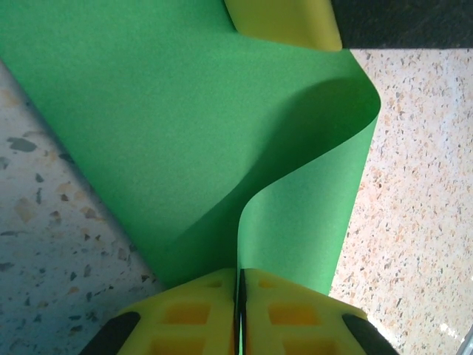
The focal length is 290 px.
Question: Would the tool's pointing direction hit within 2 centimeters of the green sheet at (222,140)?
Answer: no

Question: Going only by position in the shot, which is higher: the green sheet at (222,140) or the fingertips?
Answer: the green sheet at (222,140)

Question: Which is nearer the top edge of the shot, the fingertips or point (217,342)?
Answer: the fingertips

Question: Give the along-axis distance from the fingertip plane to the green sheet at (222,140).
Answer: roughly 0.016 meters

